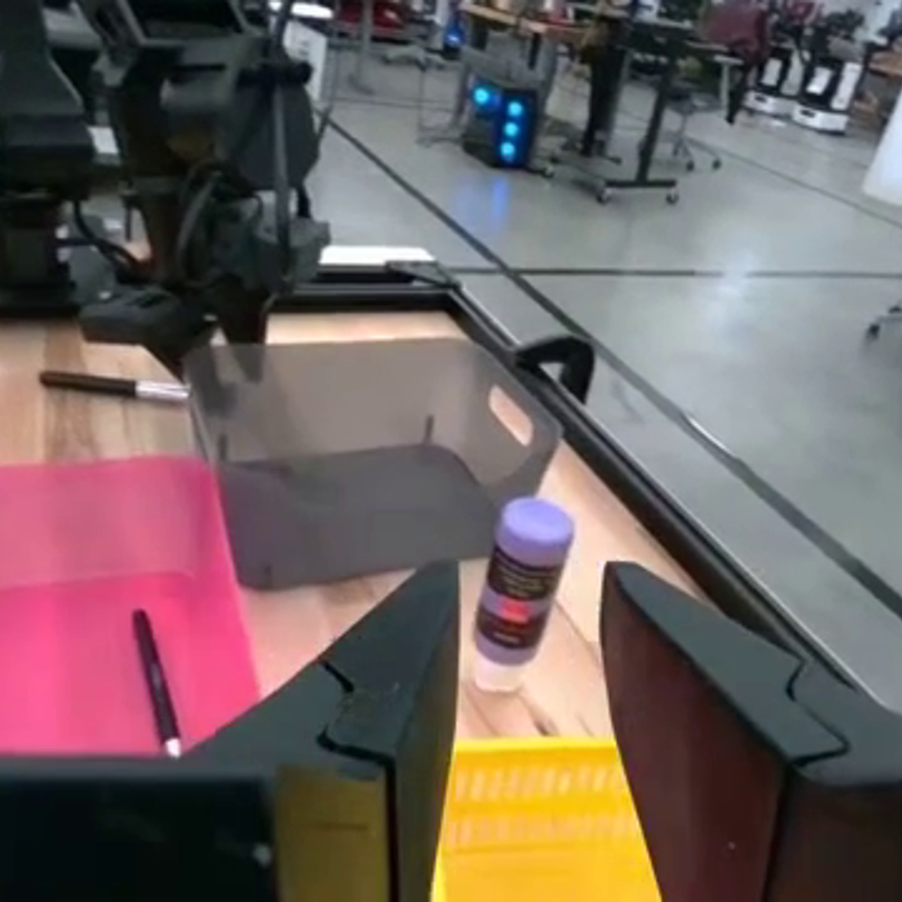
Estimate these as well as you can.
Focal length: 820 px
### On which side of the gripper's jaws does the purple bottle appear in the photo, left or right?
right

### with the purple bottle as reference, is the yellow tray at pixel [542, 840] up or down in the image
down

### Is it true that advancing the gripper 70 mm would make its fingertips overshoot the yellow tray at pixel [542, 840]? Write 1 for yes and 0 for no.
0

